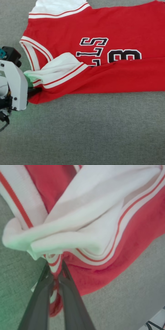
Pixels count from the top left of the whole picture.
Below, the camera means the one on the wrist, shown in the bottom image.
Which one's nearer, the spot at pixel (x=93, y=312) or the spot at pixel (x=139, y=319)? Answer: The nearer one is the spot at pixel (x=93, y=312).
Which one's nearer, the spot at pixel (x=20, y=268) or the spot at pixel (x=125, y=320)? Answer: The nearer one is the spot at pixel (x=20, y=268).
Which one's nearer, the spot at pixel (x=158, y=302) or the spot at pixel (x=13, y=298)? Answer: The nearer one is the spot at pixel (x=13, y=298).
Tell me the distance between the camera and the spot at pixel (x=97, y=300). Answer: Close to 127 mm.
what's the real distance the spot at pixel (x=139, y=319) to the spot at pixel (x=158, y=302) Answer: Straight line: 46 mm.
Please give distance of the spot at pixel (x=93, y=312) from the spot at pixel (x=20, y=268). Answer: My estimate is 94 mm.
